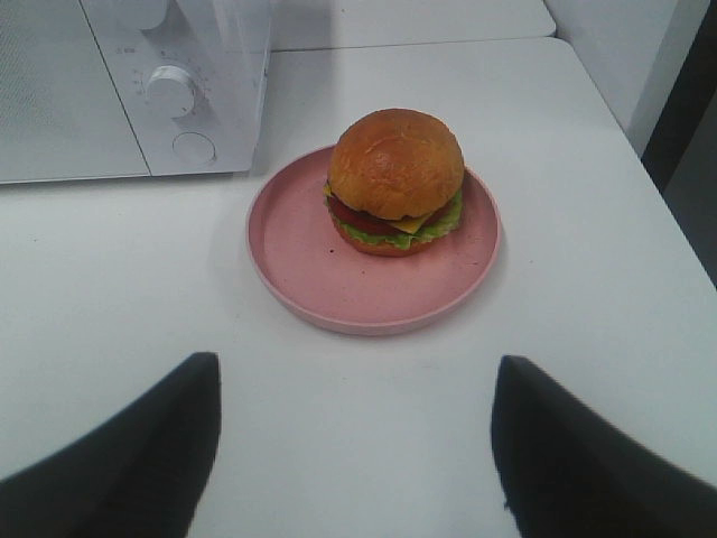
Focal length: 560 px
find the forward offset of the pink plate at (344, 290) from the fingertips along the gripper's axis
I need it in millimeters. 292 millimeters ahead.
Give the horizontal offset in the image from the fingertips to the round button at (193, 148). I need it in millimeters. Roughly 133 millimeters left for the round button at (193, 148).
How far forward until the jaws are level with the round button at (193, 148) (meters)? I'd say 0.379 meters.
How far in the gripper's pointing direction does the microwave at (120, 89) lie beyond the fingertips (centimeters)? Around 35.3 centimeters forward.
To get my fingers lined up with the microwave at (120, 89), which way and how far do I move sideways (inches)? My estimate is 6.9 inches left.
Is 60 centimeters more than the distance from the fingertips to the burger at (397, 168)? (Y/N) Y
